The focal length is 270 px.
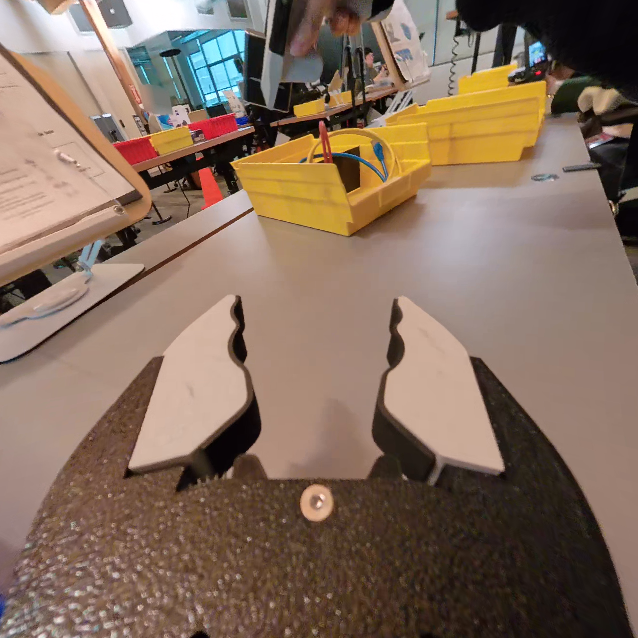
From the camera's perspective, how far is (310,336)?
25.7 cm

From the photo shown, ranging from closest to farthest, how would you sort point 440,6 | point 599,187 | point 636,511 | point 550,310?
point 636,511, point 550,310, point 599,187, point 440,6

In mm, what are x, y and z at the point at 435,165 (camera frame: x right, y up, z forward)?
(263, 345, 603)

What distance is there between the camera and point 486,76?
1058 millimetres

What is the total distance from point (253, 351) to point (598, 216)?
425 mm

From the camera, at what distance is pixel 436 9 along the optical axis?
4634mm

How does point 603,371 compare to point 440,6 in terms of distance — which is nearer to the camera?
point 603,371

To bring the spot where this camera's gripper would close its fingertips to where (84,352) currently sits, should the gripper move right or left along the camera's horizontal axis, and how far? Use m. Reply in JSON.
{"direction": "left", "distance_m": 0.269}

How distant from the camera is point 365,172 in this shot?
0.535 m

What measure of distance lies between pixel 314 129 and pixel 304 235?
333.7 centimetres

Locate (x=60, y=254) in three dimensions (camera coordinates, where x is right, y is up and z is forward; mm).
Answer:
(-314, 78, 325)

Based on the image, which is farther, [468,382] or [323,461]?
[323,461]

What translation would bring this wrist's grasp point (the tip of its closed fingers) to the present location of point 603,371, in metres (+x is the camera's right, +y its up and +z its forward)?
(0.189, -0.046, 0.034)

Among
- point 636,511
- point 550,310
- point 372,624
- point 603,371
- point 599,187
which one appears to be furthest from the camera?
point 599,187

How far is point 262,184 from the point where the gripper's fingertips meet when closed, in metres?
0.420

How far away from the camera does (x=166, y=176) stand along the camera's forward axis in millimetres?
1664

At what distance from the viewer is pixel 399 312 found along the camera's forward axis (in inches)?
4.53

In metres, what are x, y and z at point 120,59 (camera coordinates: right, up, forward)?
(-3.713, 4.835, 4.997)

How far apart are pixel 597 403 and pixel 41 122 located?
0.626m

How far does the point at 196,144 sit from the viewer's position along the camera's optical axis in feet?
5.709

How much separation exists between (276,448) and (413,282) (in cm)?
21.2

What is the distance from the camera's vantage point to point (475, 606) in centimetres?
3.8

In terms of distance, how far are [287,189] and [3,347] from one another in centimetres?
43.9

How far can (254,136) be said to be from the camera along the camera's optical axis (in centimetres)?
433.8

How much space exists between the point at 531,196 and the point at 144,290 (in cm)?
58.5

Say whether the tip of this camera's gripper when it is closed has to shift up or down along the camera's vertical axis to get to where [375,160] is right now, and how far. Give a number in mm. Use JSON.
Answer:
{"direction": "up", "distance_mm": 289}

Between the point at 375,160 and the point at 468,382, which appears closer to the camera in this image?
the point at 468,382
